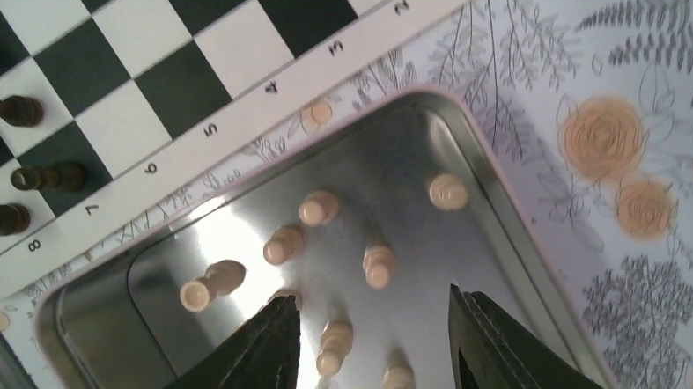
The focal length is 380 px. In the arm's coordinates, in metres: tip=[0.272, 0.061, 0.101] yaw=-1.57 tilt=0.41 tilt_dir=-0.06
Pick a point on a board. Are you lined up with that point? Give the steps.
Board: at (166, 58)
Where the gripper would land: (380, 250)
Offset right in the picture ≈ -0.106 m
Offset up in the picture ≈ 0.093 m
Picture right, in the arm's axes = (cos(yaw), sin(yaw)) = (cos(-1.57), sin(-1.57)) = (0.001, -1.000)
Picture up, in the arm's axes = (-sin(yaw), cos(yaw)) = (1.000, 0.001)
Move = offset right × picture right + offset up × picture up = -0.106 × (0.001, -1.000) + 0.093 × (1.000, 0.001) = (0.093, 0.106) m
Goal = tip + move = (0.272, 0.061) + (0.093, 0.106) = (0.365, 0.167) m
Length of the move = √(0.093² + 0.106²) = 0.141 m
Lined up (within 0.02 m)? 0.141 ≥ 0.02, so no
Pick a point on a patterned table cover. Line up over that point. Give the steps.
Patterned table cover: at (589, 58)
Where the gripper would land: (380, 250)
Offset right in the picture ≈ 0.102 m
Offset up in the picture ≈ 0.089 m
Picture right, in the arm's axes = (cos(yaw), sin(yaw)) = (cos(-1.57), sin(-1.57)) = (0.001, -1.000)
Picture up, in the arm's axes = (-sin(yaw), cos(yaw)) = (1.000, 0.001)
Move = offset right × picture right + offset up × picture up = 0.102 × (0.001, -1.000) + 0.089 × (1.000, 0.001) = (0.089, -0.102) m
Goal = tip + move = (0.272, 0.061) + (0.089, -0.102) = (0.361, -0.041) m
Length of the move = √(0.089² + (-0.102)²) = 0.135 m
Lined up before the move (within 0.02 m)? 0.135 ≥ 0.02, so no
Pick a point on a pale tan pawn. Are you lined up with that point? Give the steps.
Pale tan pawn: at (213, 285)
Where the gripper would land: (380, 250)
Offset right in the picture ≈ -0.073 m
Offset up in the picture ≈ -0.013 m
Picture right, in the arm's axes = (cos(yaw), sin(yaw)) = (cos(-1.57), sin(-1.57)) = (0.001, -1.000)
Picture up, in the arm's axes = (-sin(yaw), cos(yaw)) = (1.000, 0.001)
Move = offset right × picture right + offset up × picture up = -0.073 × (0.001, -1.000) + (-0.013) × (1.000, 0.001) = (-0.013, 0.073) m
Goal = tip + move = (0.272, 0.061) + (-0.013, 0.073) = (0.259, 0.134) m
Length of the move = √((-0.013)² + 0.073²) = 0.074 m
Lined up (within 0.02 m)? 0.074 ≥ 0.02, so no
